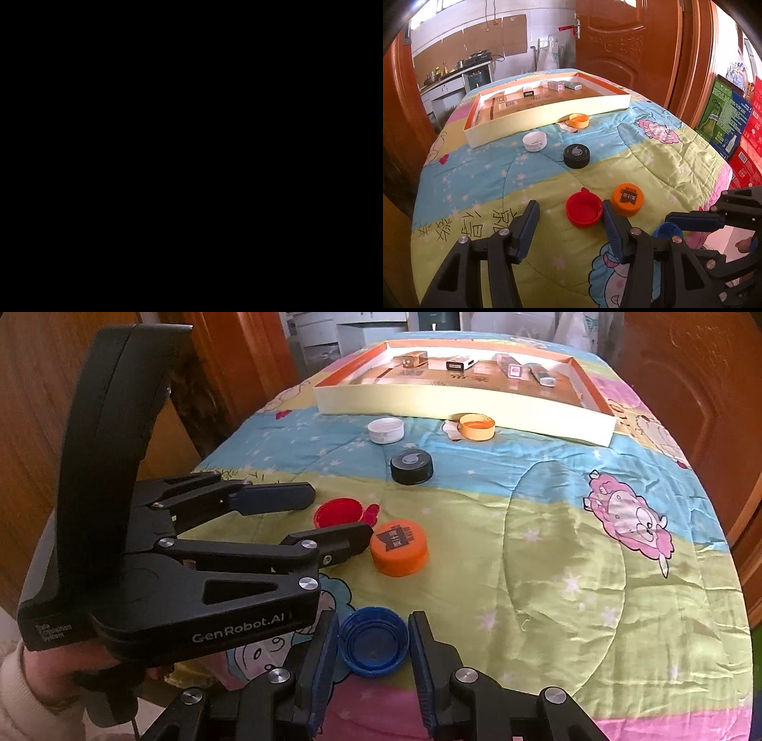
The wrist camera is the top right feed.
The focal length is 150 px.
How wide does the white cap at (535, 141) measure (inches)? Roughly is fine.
~1 in.
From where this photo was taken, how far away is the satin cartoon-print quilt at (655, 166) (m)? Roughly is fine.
~0.16 m.
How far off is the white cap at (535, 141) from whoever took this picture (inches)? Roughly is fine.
~7 in.
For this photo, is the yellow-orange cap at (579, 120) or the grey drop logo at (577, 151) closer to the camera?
The grey drop logo.
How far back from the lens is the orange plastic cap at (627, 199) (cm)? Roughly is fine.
~12 cm.
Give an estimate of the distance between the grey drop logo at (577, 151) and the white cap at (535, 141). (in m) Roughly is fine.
~0.05 m.
